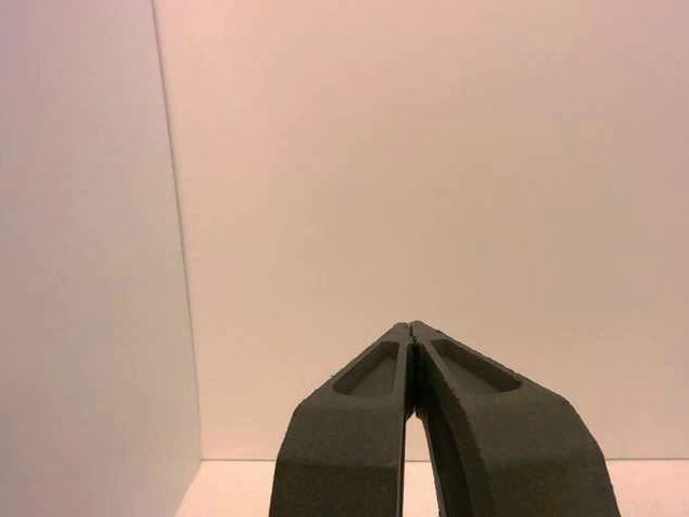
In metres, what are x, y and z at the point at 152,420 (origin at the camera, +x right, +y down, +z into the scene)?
(-0.215, 0.183, 0.538)

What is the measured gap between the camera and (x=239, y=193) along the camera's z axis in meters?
0.56

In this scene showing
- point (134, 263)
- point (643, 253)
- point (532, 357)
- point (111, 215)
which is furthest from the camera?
point (532, 357)

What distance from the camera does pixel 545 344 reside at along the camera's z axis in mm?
585

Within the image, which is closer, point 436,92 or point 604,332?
point 436,92

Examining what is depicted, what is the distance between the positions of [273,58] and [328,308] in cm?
29.9

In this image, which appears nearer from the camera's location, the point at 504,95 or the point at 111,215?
the point at 111,215

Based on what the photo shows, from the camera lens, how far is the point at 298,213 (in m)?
0.56

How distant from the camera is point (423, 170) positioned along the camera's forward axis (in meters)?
0.54

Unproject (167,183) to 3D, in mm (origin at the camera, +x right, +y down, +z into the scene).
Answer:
(-202, -86, 553)

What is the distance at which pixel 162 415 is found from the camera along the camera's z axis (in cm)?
55.8

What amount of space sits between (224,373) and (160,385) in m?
0.10

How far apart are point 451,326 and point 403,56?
1.074 feet

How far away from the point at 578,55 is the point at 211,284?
1.650 feet

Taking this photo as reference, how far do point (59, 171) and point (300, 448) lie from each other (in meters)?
0.40

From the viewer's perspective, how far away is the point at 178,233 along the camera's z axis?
0.58 metres

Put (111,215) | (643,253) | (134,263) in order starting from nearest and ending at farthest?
1. (111,215)
2. (134,263)
3. (643,253)

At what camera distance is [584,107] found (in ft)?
1.64

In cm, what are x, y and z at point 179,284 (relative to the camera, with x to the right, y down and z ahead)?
(-20.1, 3.3, 58.8)

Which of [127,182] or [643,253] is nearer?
[127,182]

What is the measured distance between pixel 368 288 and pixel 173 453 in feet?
1.04

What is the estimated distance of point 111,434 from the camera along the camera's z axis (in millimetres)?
467

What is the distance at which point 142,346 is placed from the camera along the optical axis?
1.694 ft
